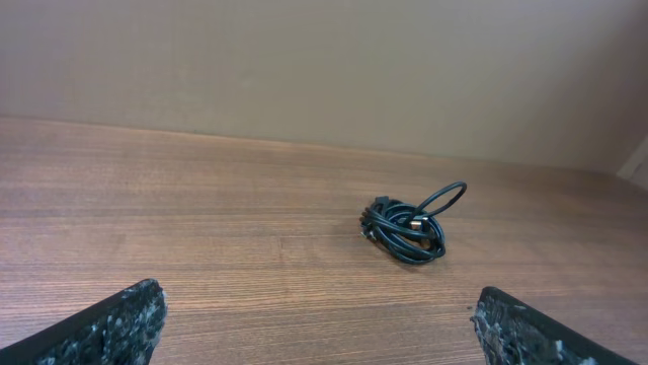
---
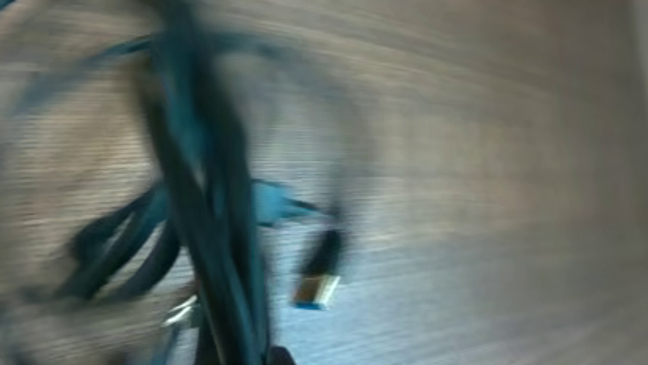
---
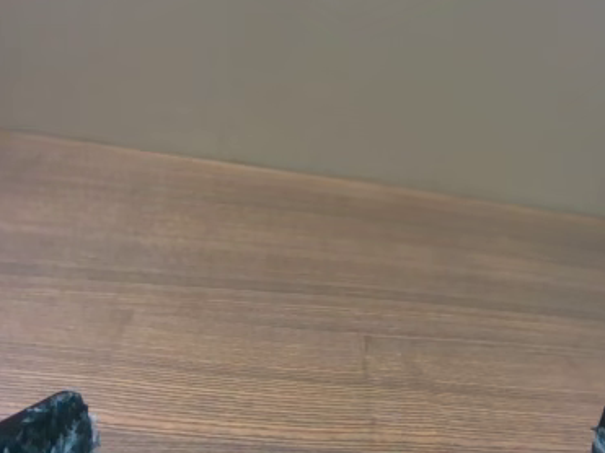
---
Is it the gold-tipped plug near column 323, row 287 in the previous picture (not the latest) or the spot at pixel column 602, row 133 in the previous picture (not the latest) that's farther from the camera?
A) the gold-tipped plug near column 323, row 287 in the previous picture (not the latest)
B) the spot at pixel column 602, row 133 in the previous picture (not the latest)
B)
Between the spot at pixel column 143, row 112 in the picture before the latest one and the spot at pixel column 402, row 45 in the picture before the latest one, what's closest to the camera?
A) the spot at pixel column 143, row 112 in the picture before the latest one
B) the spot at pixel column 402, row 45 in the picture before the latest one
A)
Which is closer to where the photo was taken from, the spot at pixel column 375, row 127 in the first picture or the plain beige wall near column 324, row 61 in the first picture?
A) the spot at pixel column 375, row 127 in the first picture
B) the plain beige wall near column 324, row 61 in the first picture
B)
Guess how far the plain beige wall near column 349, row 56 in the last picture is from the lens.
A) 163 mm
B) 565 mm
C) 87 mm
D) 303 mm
B)
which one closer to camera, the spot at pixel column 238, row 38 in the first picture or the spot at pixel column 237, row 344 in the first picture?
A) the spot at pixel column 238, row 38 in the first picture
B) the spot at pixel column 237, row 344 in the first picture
B)
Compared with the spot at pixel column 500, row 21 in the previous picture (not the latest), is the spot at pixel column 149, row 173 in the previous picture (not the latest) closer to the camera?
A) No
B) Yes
B)
